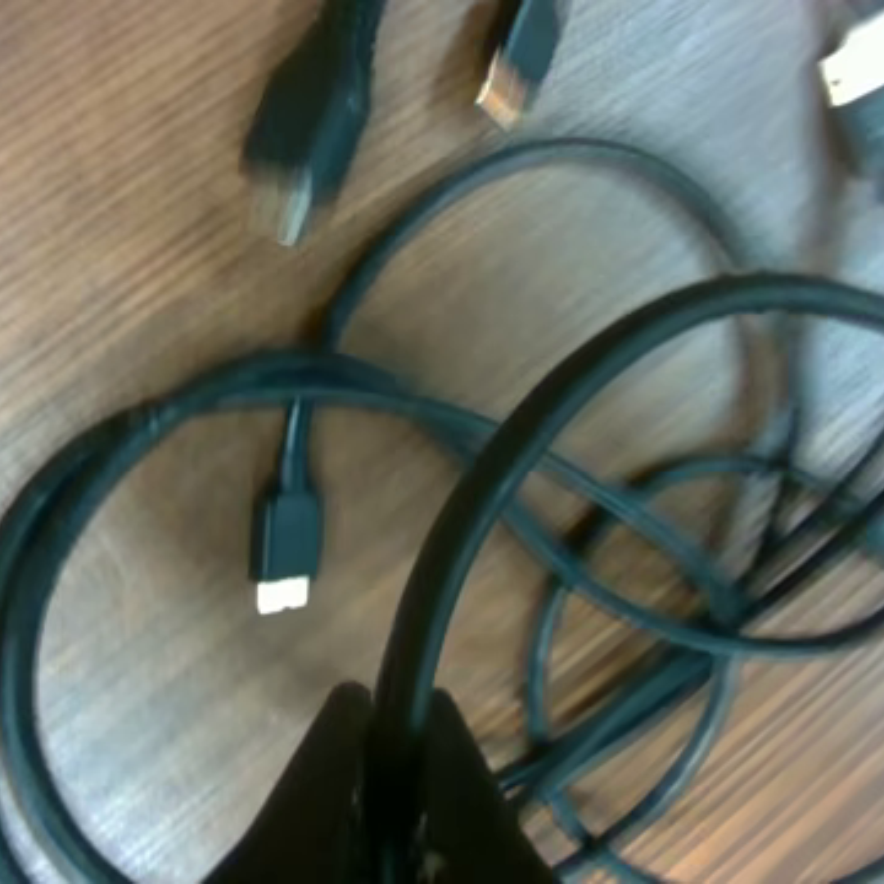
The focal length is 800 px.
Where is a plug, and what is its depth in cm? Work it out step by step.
Position in the image: (310, 119)
Edge pixels: (264, 97), (360, 133)
Apparent size = √((360 − 264)² + (133 − 97)²) = 103 px
Physical size ≈ 2.0 cm
Distance from the camera = focal length × physical size ÷ apparent size = 800 × 2.0 ÷ 103 = 15.5 cm
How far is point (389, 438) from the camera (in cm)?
18.0
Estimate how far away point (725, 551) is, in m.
0.220
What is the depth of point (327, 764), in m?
0.071
